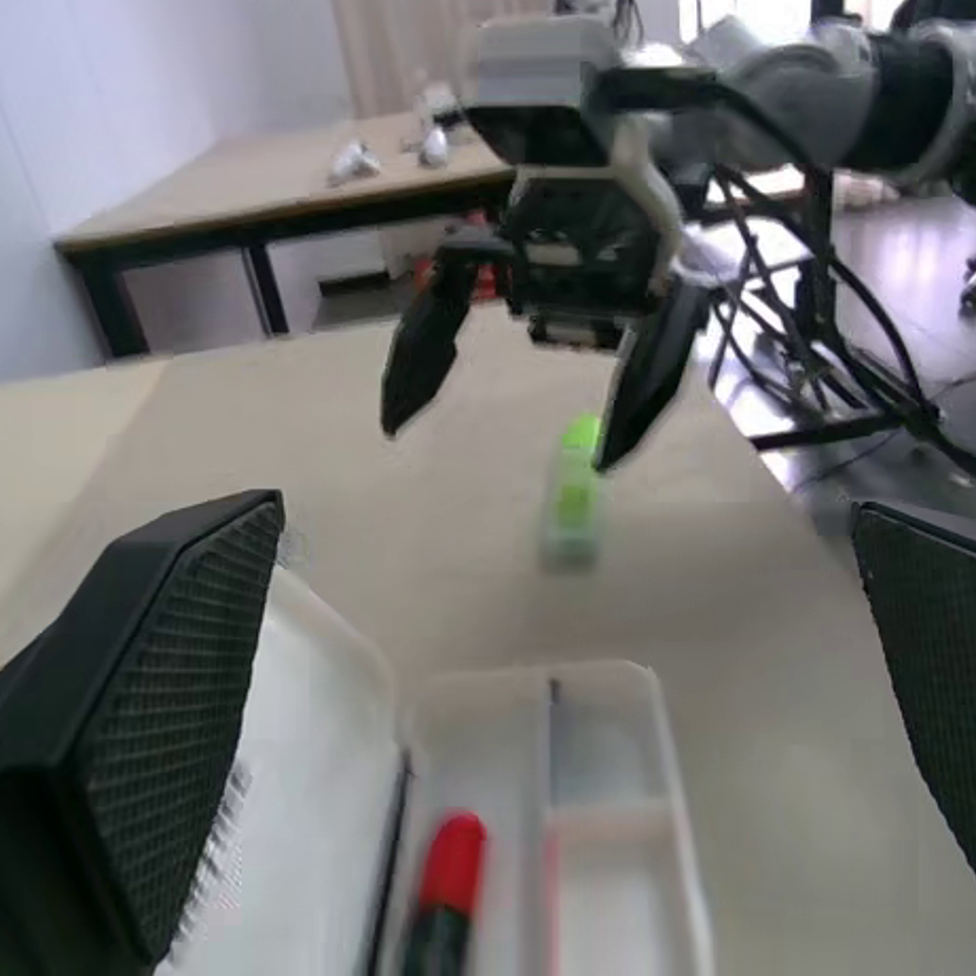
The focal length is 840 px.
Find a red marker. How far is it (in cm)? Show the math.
Location: (449, 892)
Edges: (420, 890), (478, 902)
Apparent size = √((478 − 420)² + (902 − 890)²) = 59 px
Real size ≈ 1.6 cm
Distance from the camera = focal length × real size / apparent size = 840 × 1.6 / 59 = 22.8 cm
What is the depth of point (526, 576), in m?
0.37
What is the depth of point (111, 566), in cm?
7.4
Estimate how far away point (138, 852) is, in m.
0.06
